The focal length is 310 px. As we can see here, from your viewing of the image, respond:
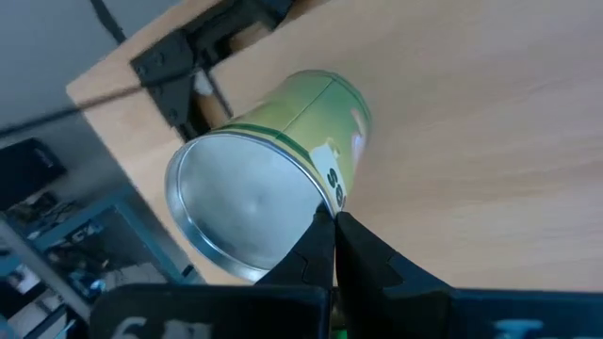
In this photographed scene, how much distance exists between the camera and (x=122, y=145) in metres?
0.31

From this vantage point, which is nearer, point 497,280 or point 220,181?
point 220,181

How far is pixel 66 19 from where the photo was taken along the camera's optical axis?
50.80 inches

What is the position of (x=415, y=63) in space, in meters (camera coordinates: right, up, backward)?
(0.058, 0.057, -0.158)

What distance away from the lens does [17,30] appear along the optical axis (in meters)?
1.40

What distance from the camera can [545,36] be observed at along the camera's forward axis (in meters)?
0.14

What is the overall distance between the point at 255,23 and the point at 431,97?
0.396ft

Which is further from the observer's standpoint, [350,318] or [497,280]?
[497,280]

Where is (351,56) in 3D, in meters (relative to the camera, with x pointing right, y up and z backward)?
(0.026, 0.063, -0.165)

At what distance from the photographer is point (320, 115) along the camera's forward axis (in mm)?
127

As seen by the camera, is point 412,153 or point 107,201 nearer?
point 412,153

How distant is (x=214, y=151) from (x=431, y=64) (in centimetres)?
11.8

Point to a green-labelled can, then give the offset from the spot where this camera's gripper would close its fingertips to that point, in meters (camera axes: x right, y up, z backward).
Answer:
(282, 169), offset (-0.018, 0.020, -0.002)

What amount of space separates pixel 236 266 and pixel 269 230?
0.02 meters

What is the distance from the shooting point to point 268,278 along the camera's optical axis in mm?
61

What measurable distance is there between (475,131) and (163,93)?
0.22 m

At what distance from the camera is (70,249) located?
1.64m

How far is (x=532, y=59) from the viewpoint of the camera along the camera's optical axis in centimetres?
14.3
